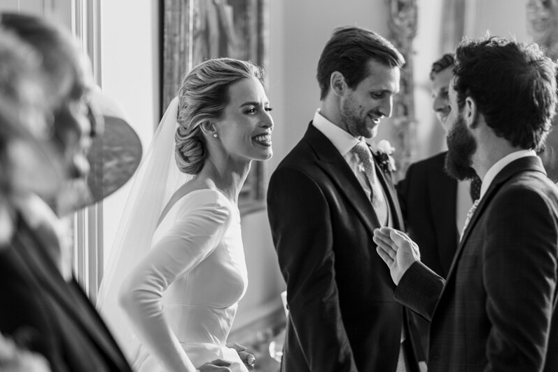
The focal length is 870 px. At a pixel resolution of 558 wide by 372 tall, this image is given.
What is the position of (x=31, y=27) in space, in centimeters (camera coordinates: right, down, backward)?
(-32, -20, -112)

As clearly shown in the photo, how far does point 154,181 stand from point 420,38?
5106 millimetres

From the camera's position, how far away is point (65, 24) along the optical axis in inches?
134

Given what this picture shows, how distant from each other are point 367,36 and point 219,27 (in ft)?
8.74

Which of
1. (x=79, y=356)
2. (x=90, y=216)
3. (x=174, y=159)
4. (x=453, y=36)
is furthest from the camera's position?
(x=453, y=36)

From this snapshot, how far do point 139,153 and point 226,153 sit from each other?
2.82 ft

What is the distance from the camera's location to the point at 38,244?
1270mm

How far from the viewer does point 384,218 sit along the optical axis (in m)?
3.03

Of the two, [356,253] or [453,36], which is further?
[453,36]

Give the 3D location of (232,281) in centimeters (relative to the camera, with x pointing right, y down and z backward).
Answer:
(-13, 26, -232)

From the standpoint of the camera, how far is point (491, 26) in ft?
23.7

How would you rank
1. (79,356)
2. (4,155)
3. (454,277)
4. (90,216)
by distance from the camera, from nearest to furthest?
(4,155), (79,356), (454,277), (90,216)

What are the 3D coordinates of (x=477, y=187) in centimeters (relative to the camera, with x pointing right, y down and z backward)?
(85, 1, -372)

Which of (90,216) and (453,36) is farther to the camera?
(453,36)

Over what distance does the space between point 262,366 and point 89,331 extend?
16.1 ft

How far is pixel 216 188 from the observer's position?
2462 millimetres

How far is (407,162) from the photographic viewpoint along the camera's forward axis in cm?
728

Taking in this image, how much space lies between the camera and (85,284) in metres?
3.50

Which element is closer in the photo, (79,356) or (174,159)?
(79,356)

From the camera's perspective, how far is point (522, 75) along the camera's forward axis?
2.07m

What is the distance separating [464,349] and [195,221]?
2.40 feet

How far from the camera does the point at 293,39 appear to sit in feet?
25.5

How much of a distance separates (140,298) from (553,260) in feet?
3.08
